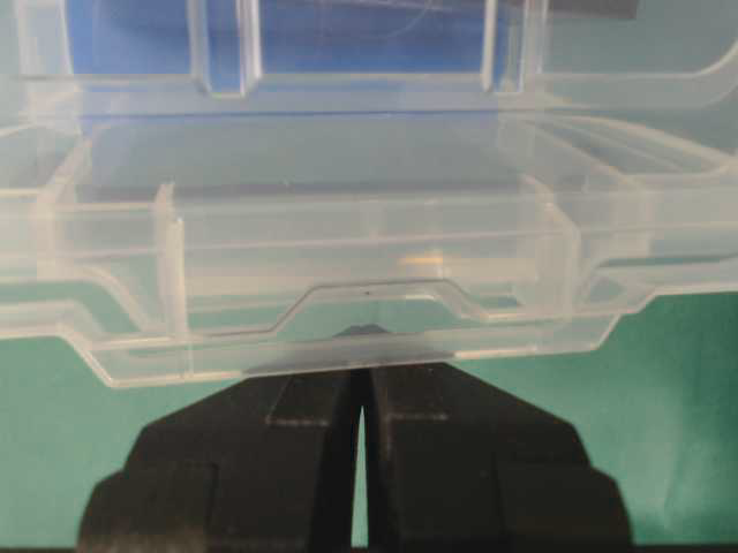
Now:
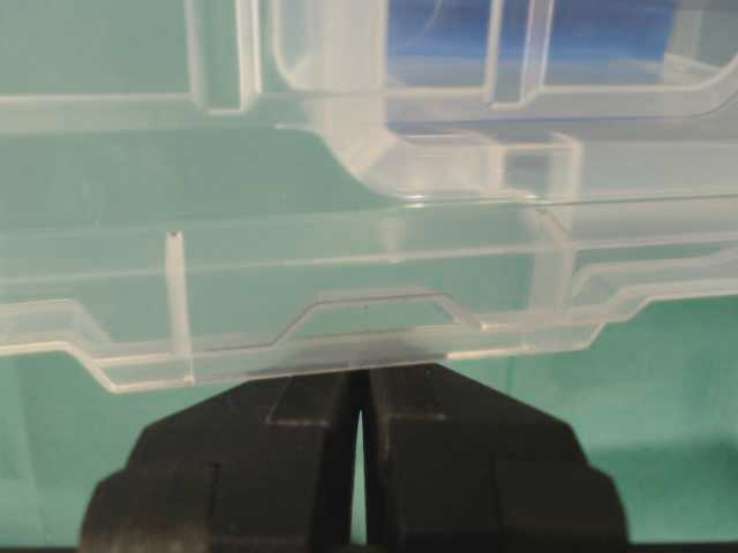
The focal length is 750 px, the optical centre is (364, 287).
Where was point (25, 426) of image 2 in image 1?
out of view
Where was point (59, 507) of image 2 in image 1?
out of view
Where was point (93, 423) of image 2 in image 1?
out of view
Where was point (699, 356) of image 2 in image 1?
[592, 417]
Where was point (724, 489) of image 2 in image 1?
out of view
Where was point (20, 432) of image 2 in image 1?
out of view
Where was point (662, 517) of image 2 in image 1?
out of view
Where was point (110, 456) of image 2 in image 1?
out of view
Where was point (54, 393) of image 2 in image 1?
out of view
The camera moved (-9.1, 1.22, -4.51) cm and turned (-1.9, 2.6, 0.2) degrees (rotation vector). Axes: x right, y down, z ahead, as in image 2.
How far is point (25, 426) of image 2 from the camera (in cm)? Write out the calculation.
Match in image 1: out of view, so can't triangulate
Estimated depth ≈ 35.8 cm
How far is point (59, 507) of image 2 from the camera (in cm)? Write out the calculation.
Match in image 1: out of view, so can't triangulate
Estimated depth ≈ 37.6 cm
